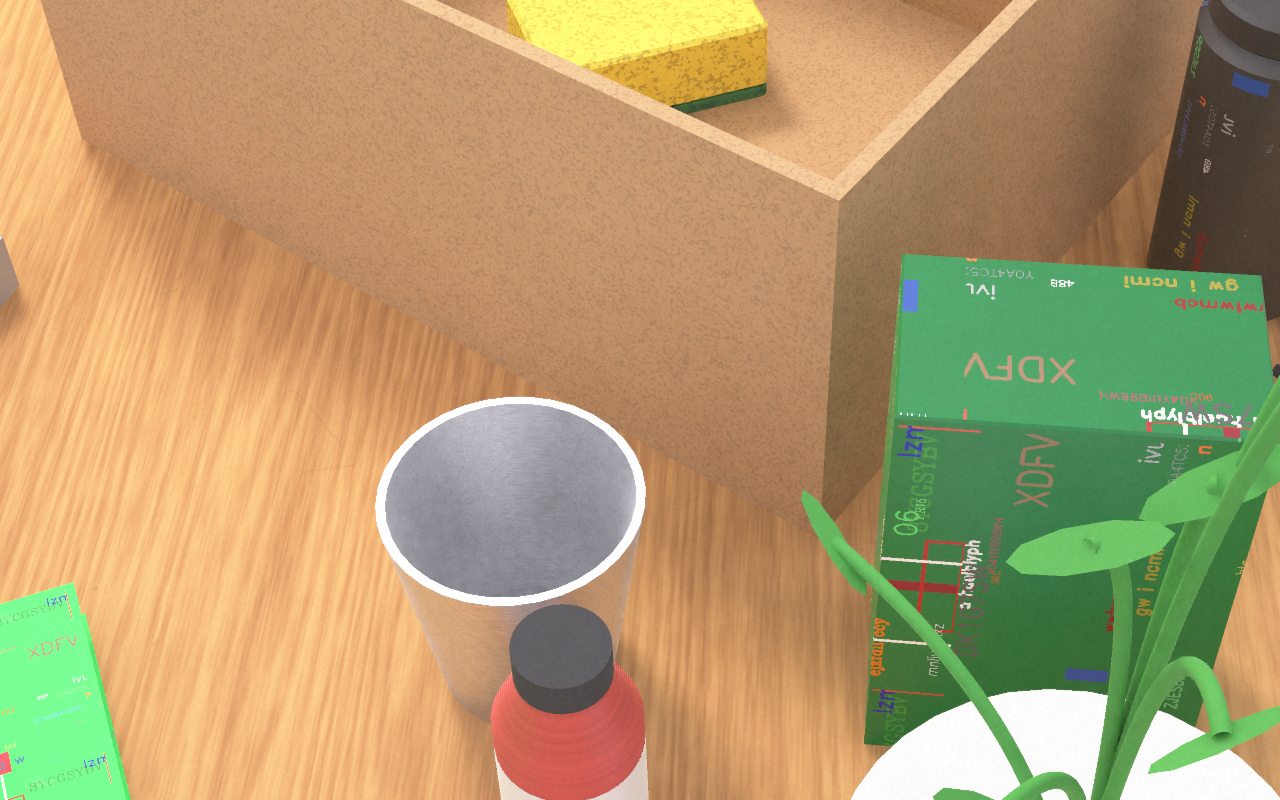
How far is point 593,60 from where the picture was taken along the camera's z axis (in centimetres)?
90.1

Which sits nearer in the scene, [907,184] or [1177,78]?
[907,184]

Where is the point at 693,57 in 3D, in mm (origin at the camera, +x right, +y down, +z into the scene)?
(24, -151, 914)

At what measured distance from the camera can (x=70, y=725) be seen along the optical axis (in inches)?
27.74

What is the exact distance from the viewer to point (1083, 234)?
0.882 metres

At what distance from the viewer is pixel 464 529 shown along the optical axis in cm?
73.0

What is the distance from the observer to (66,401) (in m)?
0.833

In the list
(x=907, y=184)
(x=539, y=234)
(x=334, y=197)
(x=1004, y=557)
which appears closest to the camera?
(x=1004, y=557)

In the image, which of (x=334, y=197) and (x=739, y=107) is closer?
(x=334, y=197)

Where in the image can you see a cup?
(508, 529)

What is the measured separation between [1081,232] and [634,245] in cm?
24.1

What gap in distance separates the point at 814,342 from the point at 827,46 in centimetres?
30.4

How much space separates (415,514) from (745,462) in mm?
136

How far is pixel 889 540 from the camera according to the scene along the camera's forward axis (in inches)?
24.78

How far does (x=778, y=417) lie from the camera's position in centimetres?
74.2

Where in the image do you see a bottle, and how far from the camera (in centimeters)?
(568, 713), 60.1 centimeters

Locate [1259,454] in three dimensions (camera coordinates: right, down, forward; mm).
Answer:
(113, 10, 379)

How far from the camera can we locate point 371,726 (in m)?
0.724

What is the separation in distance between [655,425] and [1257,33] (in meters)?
0.262
